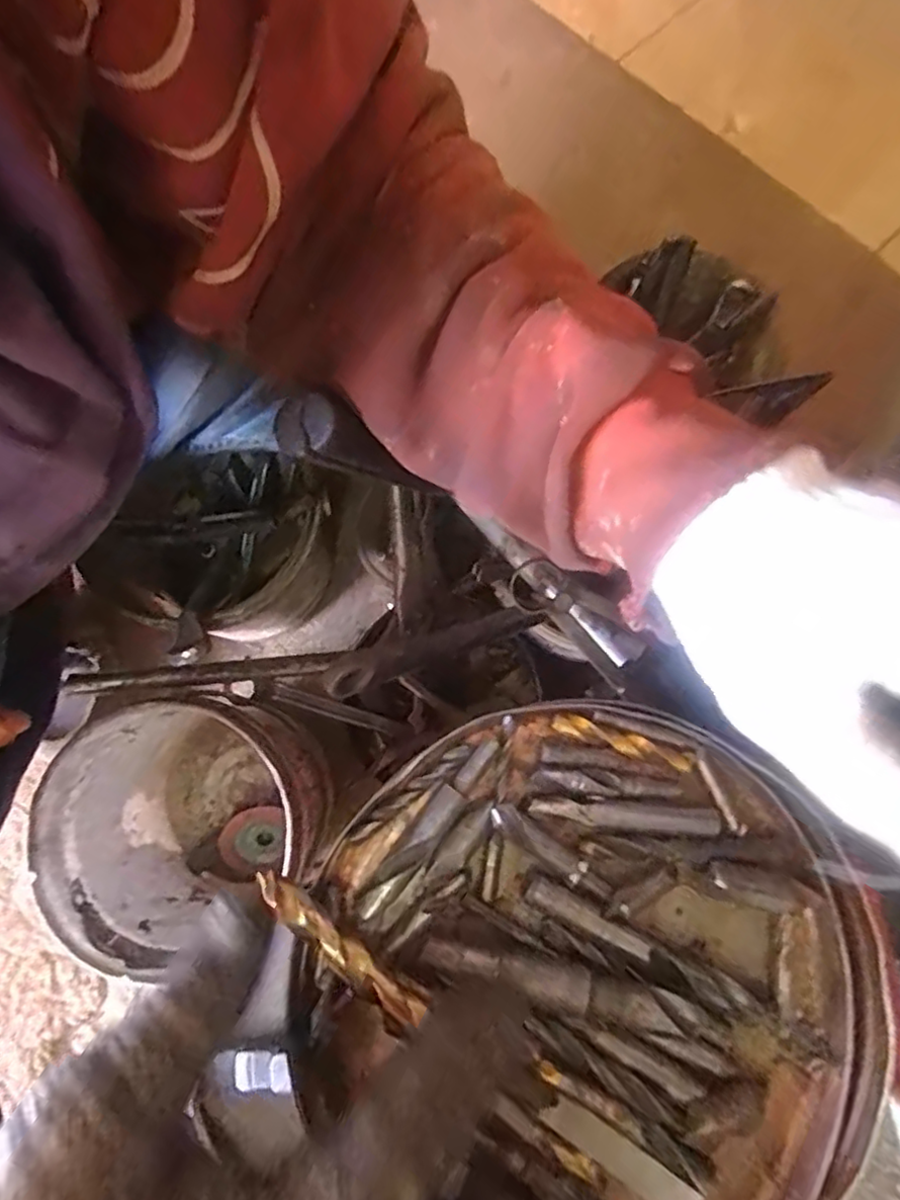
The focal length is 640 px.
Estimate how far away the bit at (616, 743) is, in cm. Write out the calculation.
Endpoints: (551, 718), (693, 766)
Actual size ≈ 6.0 cm
Size in pixels = √((693 − 551)² + (766 − 718)²) = 150 px
Distance = focal length × actual size / size in pixels = 640 × 6.0 / 150 = 25.6 cm
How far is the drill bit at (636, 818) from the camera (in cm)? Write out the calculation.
Endpoints: (528, 811), (721, 822)
Actual size ≈ 7.6 cm
Size in pixels = √((721 − 528)² + (822 − 811)²) = 193 px
Distance = focal length × actual size / size in pixels = 640 × 7.6 / 193 = 25.2 cm
